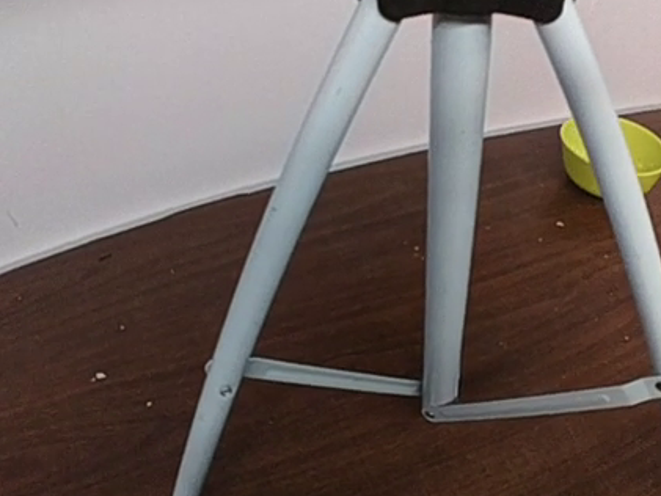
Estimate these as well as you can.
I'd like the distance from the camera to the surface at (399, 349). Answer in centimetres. 36.7 cm.
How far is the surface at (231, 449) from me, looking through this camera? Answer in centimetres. Somewhere near 32.2 cm.
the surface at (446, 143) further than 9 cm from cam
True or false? true
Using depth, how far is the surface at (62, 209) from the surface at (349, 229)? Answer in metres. Straight line: 0.300 m.
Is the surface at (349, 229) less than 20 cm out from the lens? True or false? false
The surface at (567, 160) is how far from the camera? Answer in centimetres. I'd estimate 46.7 cm.
